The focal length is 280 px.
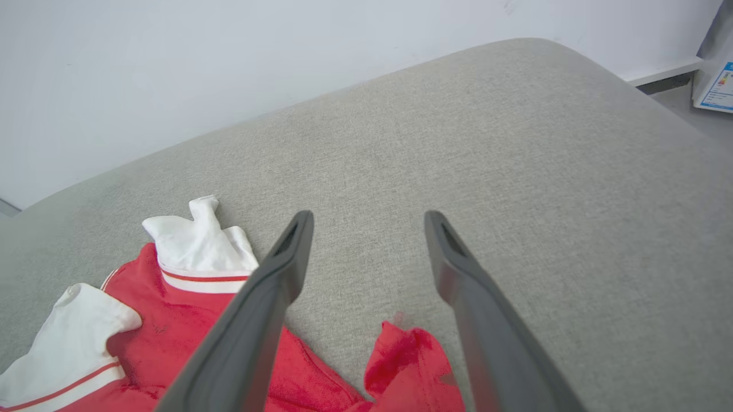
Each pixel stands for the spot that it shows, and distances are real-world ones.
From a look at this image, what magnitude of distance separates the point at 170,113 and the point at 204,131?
0.07 m

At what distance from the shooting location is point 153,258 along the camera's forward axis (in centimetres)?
25.8

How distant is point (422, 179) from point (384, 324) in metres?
0.14

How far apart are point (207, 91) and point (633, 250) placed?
0.72 m

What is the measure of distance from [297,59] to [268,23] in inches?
3.14

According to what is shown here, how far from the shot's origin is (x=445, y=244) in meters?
0.09

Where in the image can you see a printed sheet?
(716,85)

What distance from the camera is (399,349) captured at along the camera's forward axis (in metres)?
0.16

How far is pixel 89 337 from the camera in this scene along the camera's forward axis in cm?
22.9

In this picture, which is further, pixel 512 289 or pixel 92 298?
pixel 92 298

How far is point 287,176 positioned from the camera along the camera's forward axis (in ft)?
1.01

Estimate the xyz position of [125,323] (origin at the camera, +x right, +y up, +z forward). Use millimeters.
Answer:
(-205, -104, 231)

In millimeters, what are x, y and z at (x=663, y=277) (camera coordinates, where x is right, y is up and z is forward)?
(188, -47, 165)

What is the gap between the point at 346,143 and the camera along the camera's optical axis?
322 mm

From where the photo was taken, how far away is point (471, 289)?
7.5 cm

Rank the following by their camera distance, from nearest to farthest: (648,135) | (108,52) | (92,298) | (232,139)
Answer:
(648,135)
(92,298)
(232,139)
(108,52)

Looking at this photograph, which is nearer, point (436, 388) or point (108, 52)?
point (436, 388)

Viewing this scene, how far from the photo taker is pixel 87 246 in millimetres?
336
